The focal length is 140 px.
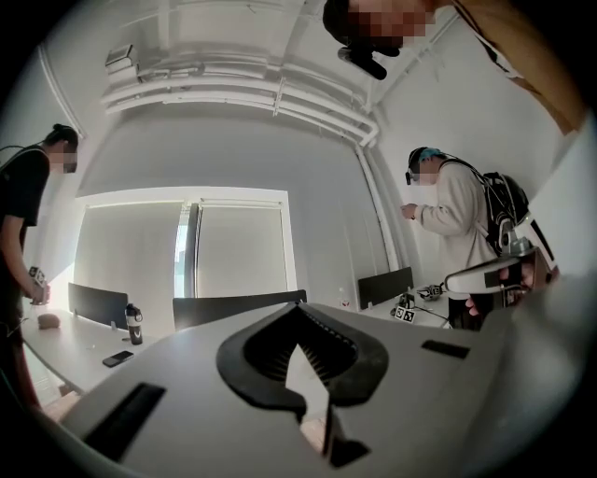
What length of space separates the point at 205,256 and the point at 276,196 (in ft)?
2.47

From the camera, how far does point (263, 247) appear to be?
3.710ft

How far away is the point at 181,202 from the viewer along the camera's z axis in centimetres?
93.3

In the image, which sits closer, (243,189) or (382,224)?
(243,189)

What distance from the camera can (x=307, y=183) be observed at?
1.27 m

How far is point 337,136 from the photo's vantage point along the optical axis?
174.4cm

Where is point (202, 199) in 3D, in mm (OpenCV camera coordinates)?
(-791, -316, 1017)

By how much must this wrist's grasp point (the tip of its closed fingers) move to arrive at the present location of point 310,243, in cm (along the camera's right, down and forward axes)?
(8.6, -0.8, 98.4)

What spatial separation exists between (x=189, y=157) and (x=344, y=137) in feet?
6.48

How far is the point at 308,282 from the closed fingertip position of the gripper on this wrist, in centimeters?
90.1

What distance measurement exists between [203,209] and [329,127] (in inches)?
69.46

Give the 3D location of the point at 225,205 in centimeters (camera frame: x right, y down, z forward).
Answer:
(-61.6, -26.7, 109.6)

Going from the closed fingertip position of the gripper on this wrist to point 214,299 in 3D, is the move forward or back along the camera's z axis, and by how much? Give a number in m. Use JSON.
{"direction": "forward", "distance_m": 0.560}

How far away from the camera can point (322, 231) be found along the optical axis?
45.98 inches

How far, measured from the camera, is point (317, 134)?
1.62 meters

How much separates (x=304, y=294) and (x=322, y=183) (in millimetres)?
1050

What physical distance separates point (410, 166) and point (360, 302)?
3.498 ft

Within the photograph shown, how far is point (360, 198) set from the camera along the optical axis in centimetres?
151.1

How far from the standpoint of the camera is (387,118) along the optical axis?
1676mm

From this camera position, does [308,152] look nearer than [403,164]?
Yes

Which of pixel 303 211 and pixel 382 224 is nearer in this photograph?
pixel 303 211

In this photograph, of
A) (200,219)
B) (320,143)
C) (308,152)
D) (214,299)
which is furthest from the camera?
(320,143)

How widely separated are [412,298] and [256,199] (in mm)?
1352

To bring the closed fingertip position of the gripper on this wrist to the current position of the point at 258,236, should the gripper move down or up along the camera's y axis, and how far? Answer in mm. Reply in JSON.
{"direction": "up", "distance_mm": 59}

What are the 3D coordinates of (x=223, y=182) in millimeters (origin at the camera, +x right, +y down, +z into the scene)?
(-575, -422, 967)

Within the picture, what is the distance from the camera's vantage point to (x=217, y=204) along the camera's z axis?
1074 millimetres

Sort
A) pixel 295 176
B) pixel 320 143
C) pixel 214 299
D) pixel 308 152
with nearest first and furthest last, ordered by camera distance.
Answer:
1. pixel 214 299
2. pixel 295 176
3. pixel 308 152
4. pixel 320 143
